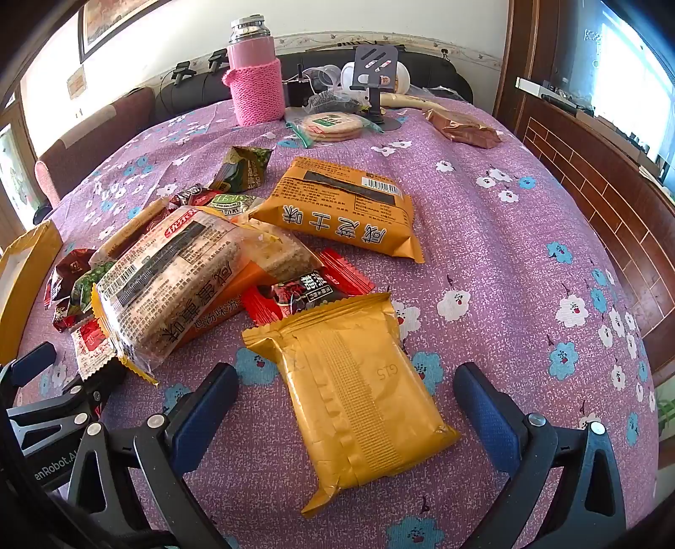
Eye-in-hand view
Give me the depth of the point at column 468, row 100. Approx. 99.5 cm.
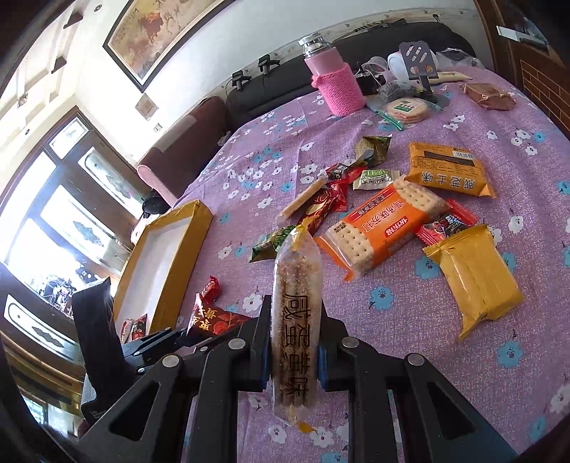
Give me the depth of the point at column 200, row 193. Approx. 49.0 cm.
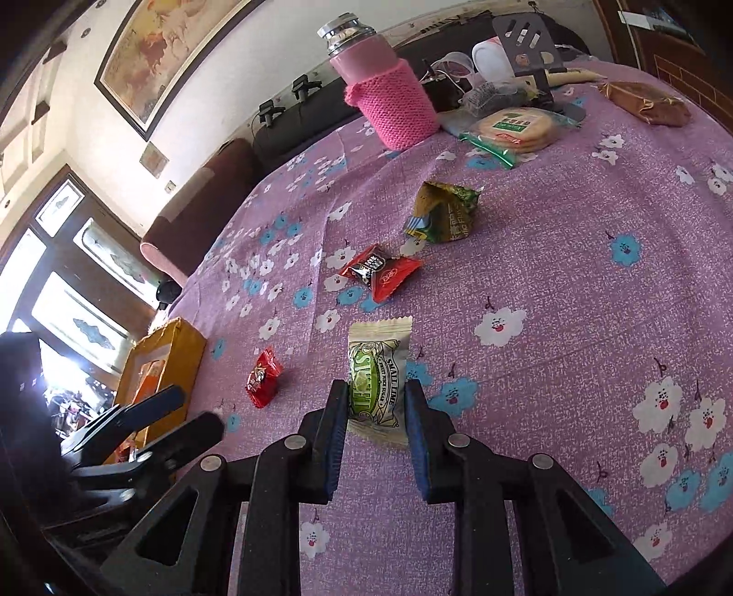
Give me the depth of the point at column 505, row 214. Approx. 16.5 cm.
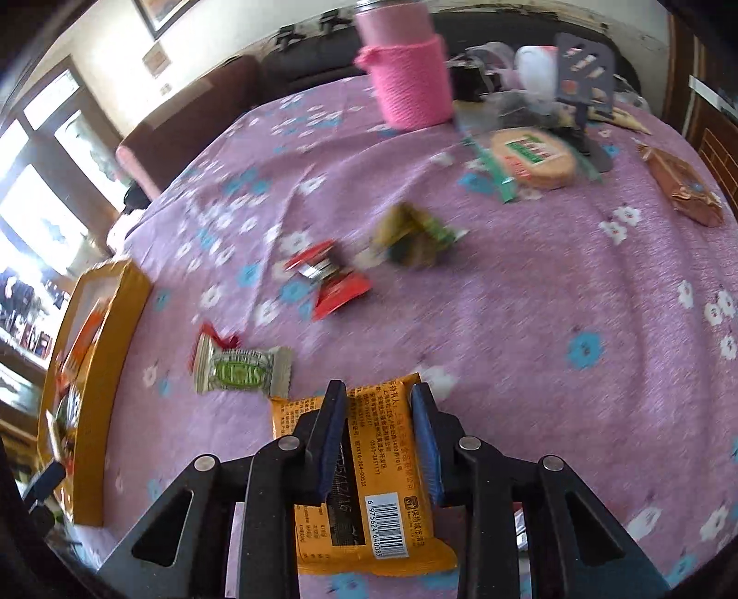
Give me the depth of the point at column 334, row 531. Approx. 9.3 cm.
